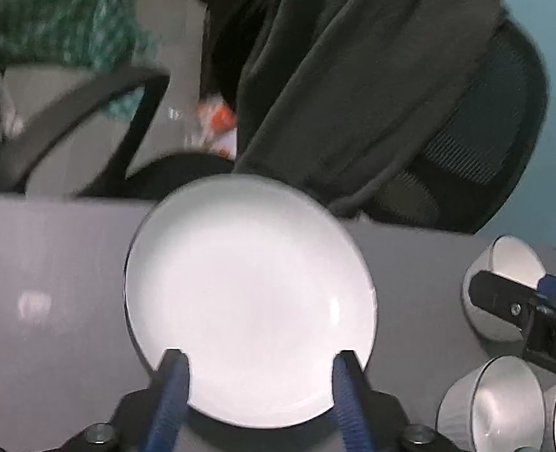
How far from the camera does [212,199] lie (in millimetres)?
266

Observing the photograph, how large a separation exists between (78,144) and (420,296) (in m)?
1.039

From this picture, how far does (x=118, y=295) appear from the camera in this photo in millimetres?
248

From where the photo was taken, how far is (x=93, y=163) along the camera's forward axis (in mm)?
1014

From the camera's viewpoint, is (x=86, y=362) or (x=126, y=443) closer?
(x=126, y=443)

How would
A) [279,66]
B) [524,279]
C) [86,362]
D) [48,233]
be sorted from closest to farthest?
1. [86,362]
2. [48,233]
3. [524,279]
4. [279,66]

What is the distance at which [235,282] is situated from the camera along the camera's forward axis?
0.273 meters

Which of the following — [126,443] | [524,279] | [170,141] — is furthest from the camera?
[170,141]

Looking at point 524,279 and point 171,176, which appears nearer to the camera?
point 524,279

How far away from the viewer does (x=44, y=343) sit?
213 mm

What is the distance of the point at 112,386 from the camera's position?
21.6 cm

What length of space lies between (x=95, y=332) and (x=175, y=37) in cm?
151.6

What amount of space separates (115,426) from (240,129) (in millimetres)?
504

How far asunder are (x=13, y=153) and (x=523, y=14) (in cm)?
84.9

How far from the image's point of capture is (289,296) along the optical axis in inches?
11.14

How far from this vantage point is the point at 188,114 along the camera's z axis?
1234 millimetres

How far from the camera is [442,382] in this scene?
300 mm

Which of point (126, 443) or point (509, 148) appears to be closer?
point (126, 443)

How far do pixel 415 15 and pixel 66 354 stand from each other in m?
0.471

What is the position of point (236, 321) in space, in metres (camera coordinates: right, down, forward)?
(-0.028, 0.065, 0.261)

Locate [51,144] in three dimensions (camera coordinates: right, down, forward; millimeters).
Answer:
(-233, -90, 352)

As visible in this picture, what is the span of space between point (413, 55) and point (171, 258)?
0.360 m

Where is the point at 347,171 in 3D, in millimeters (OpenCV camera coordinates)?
(93, -74, 523)
